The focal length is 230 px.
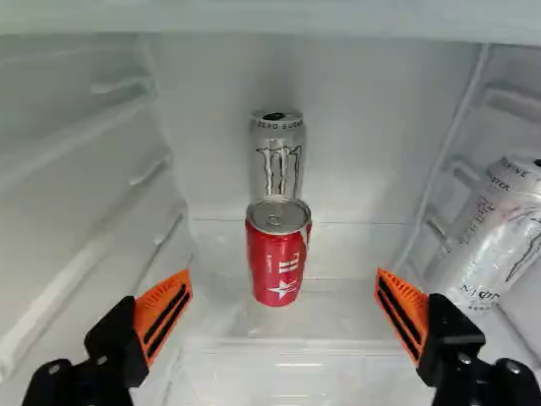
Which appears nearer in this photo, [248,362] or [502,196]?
[502,196]

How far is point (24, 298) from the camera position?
0.144m

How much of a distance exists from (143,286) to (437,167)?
403 mm

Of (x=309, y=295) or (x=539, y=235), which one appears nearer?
(x=539, y=235)

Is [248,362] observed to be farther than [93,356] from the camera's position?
Yes

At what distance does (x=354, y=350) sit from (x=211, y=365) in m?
0.228

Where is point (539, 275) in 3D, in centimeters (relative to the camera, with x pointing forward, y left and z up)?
(18.6, -23.8, -6.4)

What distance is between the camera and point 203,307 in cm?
39.9

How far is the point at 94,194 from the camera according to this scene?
0.671ft

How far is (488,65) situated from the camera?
0.251 metres

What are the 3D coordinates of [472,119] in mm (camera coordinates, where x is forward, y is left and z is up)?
(275, -240, 99)

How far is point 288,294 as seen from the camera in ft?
0.697

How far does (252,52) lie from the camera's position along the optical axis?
0.874 feet

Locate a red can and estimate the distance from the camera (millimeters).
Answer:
[278, 256], 185 millimeters

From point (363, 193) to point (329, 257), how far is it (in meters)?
0.130

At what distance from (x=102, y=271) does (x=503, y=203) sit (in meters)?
0.326

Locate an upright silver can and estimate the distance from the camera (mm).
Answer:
[278,156], 248 mm

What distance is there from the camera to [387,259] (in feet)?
1.301

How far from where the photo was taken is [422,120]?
289 mm
